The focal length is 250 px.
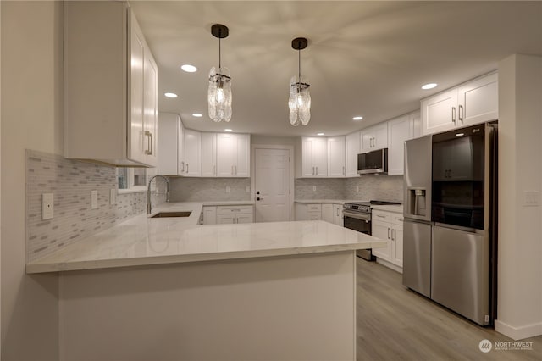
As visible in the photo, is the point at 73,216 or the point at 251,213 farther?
the point at 251,213

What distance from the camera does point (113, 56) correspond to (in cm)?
130

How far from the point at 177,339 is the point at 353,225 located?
3.70 meters

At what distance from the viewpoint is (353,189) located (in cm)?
559

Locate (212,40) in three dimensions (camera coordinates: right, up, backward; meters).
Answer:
(-0.42, 1.02, -1.81)

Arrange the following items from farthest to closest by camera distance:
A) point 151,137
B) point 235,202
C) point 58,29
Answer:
1. point 235,202
2. point 151,137
3. point 58,29

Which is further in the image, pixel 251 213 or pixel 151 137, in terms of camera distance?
pixel 251 213

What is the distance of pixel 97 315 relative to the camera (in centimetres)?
118

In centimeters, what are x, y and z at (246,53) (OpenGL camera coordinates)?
(-20, 102, -200)

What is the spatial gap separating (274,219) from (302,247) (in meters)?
4.30

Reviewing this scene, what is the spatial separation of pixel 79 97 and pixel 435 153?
9.95 feet

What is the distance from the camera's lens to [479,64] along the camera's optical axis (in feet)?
7.14

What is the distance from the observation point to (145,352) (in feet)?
4.02

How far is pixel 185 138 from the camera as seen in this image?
15.0 feet

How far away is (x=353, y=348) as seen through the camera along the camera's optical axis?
1488 millimetres

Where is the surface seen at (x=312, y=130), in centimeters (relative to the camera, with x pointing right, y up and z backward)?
(84, 99, -495)

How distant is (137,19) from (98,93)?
64cm

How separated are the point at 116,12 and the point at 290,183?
4607 millimetres

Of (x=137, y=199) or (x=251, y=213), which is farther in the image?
(x=251, y=213)

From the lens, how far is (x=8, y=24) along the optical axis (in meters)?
0.87

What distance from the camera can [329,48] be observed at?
1.91 m

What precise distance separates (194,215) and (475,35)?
285 cm

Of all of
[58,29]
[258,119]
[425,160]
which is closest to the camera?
[58,29]
